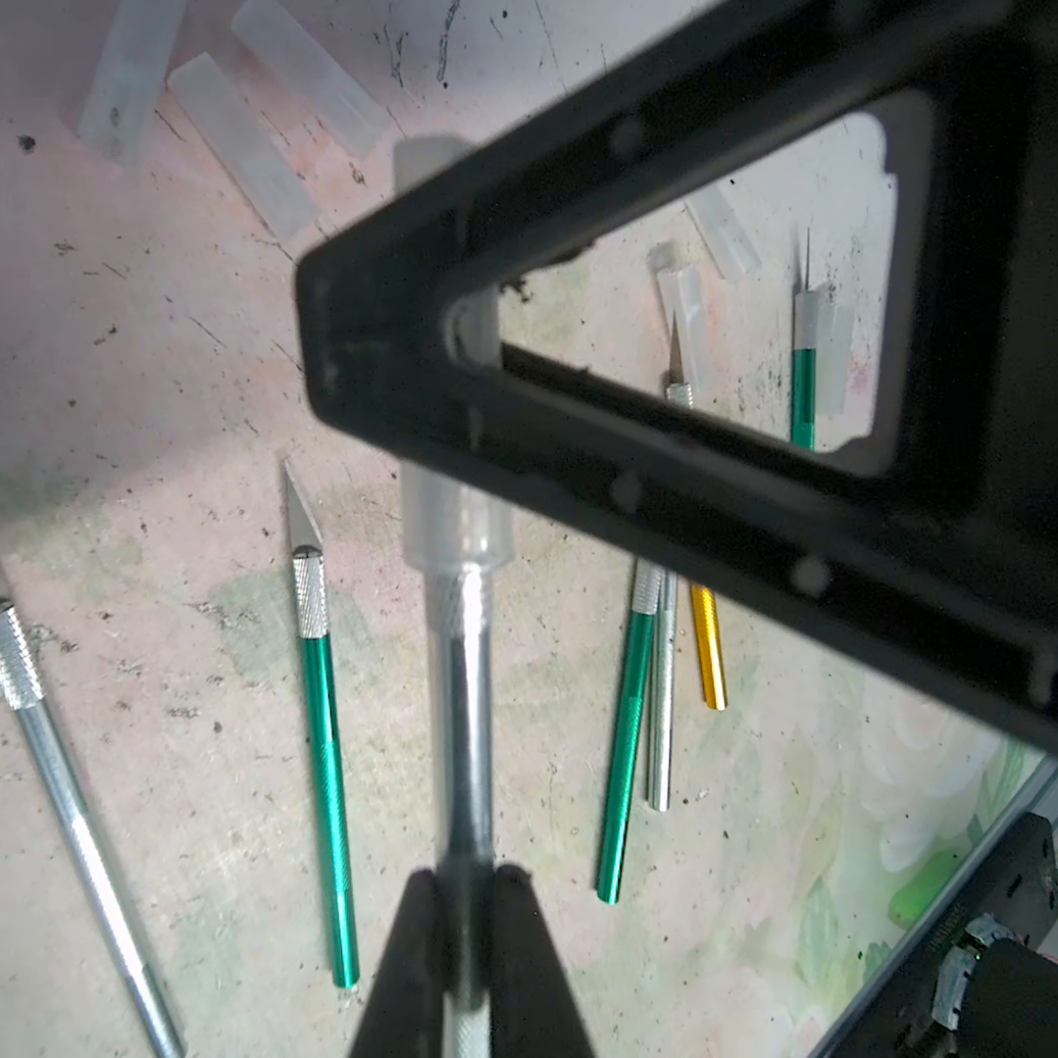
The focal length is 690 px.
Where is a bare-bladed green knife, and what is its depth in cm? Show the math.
Pixel: (307, 550)
Edge pixels: (300, 489), (349, 988)
Size in the image = √((349 − 300)² + (988 − 489)²) = 501 px
Real size ≈ 12.8 cm
Depth = focal length × real size ÷ size in the image = 690 × 12.8 ÷ 501 = 17.6 cm
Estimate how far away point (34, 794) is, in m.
0.15
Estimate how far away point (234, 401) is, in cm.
16.7
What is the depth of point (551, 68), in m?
0.20
